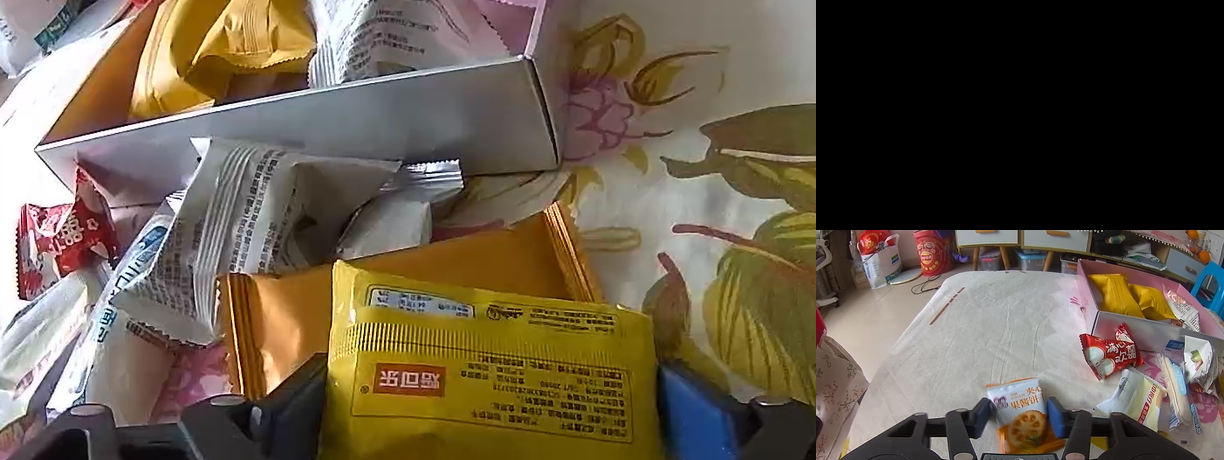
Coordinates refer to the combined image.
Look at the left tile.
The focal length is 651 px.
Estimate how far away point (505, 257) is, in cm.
18.3
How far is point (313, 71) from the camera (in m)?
0.229
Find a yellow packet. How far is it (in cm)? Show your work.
Location: (492, 403)
Opposite edges: (327, 378), (658, 412)
Span in the image = √((658 − 327)² + (412 − 378)²) = 333 px
True span ≈ 6.4 cm
Depth = focal length × true span / span in the image = 651 × 6.4 / 333 = 12.5 cm
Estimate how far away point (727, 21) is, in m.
0.254
